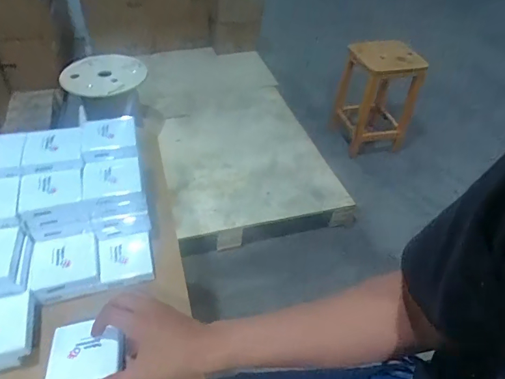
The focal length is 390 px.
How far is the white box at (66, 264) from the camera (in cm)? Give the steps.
Edges: (62, 238), (62, 300)
Physical size ≈ 9.1 cm
Size in the image = 300 - 238 = 62 px
Distance = focal length * physical size / size in the image = 390 * 9.1 / 62 = 57.2 cm
